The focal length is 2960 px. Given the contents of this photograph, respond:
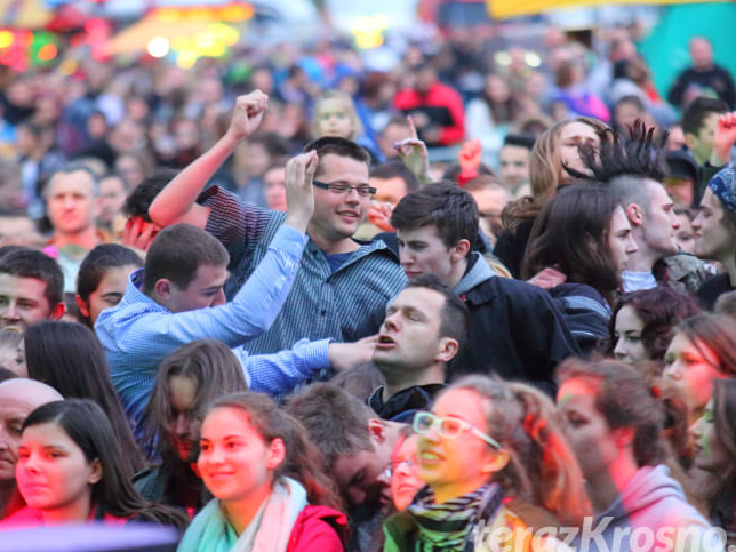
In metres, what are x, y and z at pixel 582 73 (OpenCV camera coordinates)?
(2.37, -2.23, 32.70)

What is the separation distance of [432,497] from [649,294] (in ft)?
10.3

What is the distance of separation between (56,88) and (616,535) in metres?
33.7

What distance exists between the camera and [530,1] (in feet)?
94.3

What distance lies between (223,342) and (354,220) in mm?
2303

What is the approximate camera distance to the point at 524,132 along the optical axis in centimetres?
2316

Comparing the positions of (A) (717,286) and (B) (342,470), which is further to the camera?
(A) (717,286)

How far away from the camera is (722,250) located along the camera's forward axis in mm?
13532

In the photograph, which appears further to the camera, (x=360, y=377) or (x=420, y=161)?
(x=420, y=161)

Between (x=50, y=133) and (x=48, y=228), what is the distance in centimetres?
1579

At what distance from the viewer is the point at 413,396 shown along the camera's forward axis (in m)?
10.9

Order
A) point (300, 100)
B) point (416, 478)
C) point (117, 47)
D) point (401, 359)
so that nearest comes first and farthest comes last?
point (416, 478) → point (401, 359) → point (300, 100) → point (117, 47)

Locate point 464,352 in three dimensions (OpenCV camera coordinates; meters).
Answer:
(0.39, 0.31, 11.96)

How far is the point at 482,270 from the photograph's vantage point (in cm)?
1218

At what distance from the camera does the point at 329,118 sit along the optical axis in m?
20.4

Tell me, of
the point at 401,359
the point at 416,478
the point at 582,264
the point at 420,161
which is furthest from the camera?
the point at 420,161

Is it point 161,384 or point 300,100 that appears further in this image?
point 300,100

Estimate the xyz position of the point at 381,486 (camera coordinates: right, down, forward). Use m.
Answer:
(0.04, 0.72, 10.08)

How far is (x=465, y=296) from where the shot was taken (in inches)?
474

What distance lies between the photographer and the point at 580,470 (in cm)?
846

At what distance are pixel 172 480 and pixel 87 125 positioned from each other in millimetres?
26580

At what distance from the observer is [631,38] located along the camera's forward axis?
4099 centimetres

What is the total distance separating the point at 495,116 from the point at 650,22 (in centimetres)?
2038
